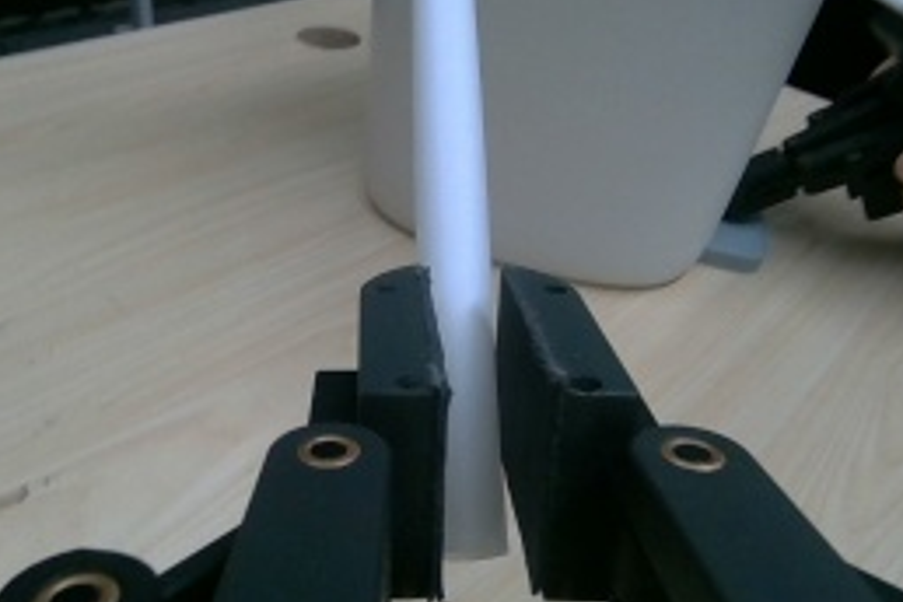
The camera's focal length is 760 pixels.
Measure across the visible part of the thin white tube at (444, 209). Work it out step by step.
True size ≈ 1.0 cm
Opposite edges: (416, 211), (483, 208)
Size in the image = sqrt((483 - 416)^2 + (211 - 208)^2) = 67 px
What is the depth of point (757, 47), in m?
0.288
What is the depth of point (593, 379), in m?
0.078
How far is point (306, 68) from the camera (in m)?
0.532
